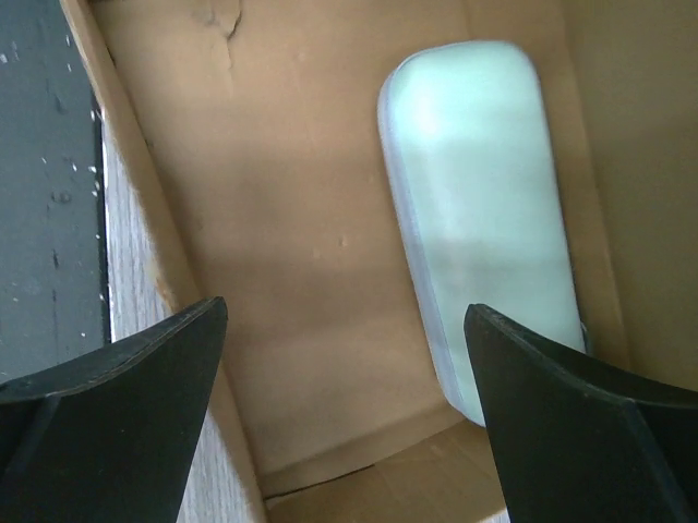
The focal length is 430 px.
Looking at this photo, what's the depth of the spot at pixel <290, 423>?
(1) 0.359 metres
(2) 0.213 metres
(2) 0.213 metres
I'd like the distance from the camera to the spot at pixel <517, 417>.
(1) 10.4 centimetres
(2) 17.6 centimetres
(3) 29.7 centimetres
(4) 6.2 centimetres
(1) 10.4 centimetres
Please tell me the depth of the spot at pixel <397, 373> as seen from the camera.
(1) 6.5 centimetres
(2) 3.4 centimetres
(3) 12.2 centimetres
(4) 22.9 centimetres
(4) 22.9 centimetres
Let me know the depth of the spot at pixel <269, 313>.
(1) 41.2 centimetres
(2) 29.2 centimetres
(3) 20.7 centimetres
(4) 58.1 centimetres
(3) 20.7 centimetres
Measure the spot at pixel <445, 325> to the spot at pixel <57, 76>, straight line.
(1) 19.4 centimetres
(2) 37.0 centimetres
(1) 19.4 centimetres
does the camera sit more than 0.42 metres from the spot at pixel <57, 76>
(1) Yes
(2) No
(2) No
